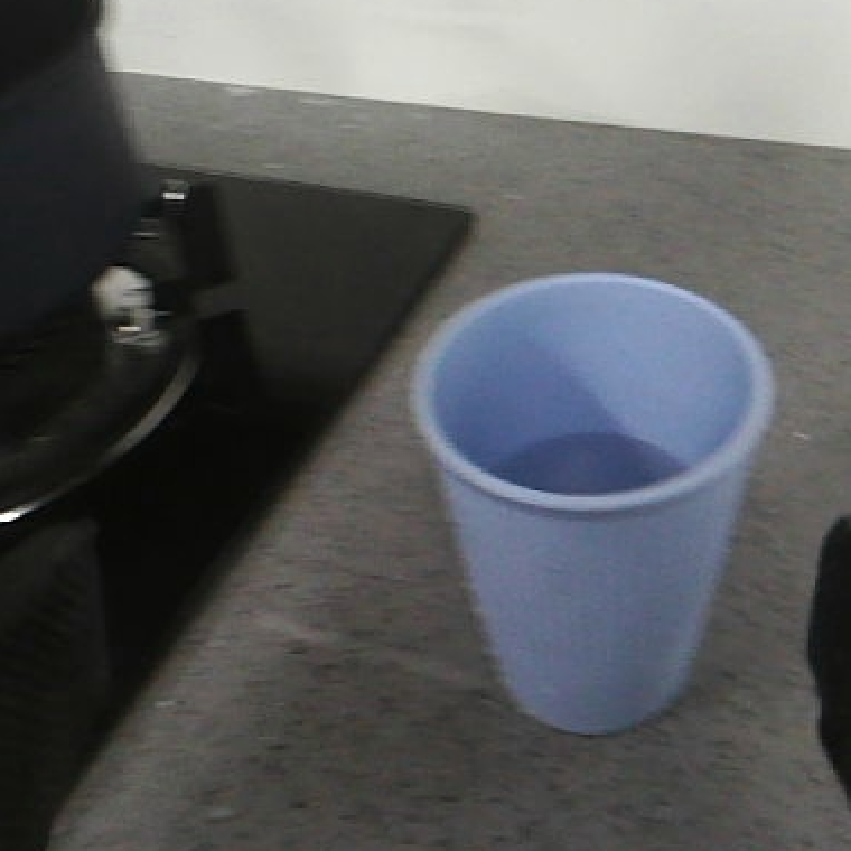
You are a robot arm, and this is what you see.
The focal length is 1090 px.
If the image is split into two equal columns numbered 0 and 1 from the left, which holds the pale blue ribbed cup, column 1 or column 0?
column 1
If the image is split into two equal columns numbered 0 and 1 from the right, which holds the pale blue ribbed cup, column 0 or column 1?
column 0
